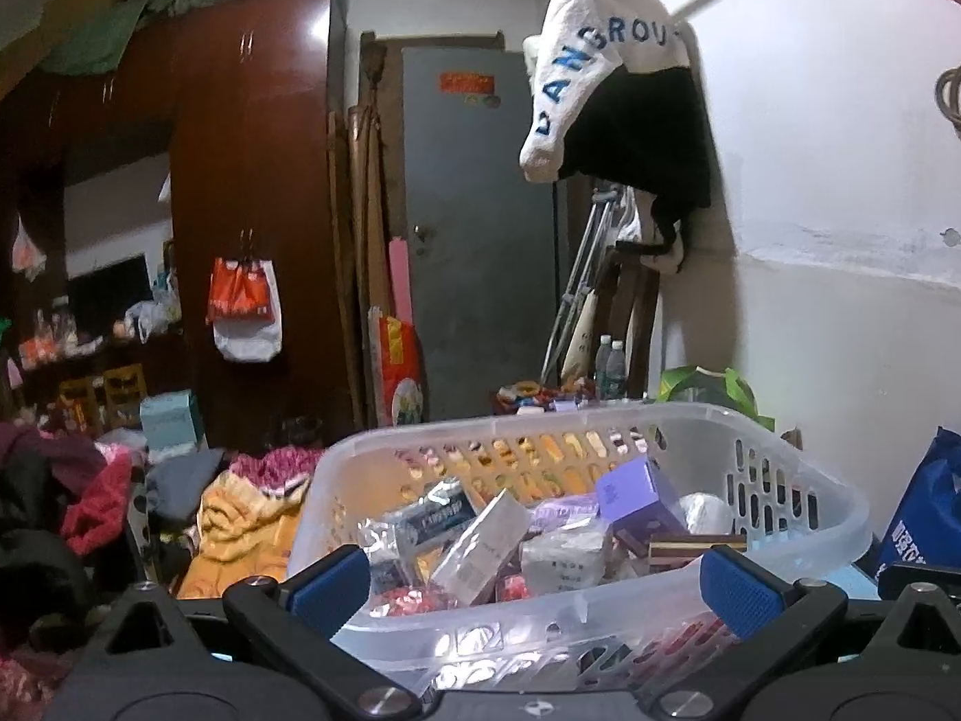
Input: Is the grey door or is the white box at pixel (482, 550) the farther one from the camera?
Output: the grey door
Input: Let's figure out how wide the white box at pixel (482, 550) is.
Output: 2.9 cm
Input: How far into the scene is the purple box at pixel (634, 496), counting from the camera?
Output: 30.4 cm
